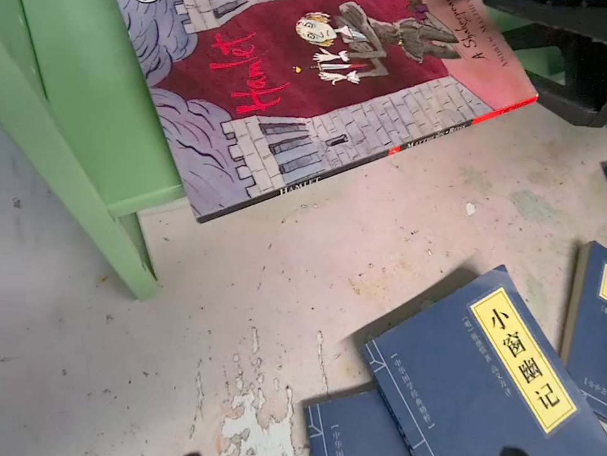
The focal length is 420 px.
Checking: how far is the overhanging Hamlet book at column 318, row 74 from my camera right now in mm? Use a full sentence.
The overhanging Hamlet book at column 318, row 74 lies at roughly 223 mm from the camera.
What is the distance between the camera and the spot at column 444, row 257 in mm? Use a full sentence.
In camera coordinates, the spot at column 444, row 257 has a depth of 340 mm.
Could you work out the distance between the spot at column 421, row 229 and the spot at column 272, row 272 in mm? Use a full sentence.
The distance separating the spot at column 421, row 229 and the spot at column 272, row 272 is roughly 129 mm.
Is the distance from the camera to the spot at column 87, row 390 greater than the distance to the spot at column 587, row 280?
no
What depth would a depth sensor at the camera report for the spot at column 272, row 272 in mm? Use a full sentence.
The spot at column 272, row 272 lies at roughly 321 mm from the camera.
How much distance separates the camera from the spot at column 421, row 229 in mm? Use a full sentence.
The spot at column 421, row 229 has a depth from the camera of 348 mm.
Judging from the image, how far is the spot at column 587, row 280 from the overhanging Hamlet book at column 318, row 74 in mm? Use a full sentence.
As the crow flies, the spot at column 587, row 280 to the overhanging Hamlet book at column 318, row 74 is 279 mm.
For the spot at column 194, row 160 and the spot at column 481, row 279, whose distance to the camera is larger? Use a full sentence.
Seen from the camera, of the spot at column 194, row 160 and the spot at column 481, row 279 the further one is the spot at column 481, row 279.
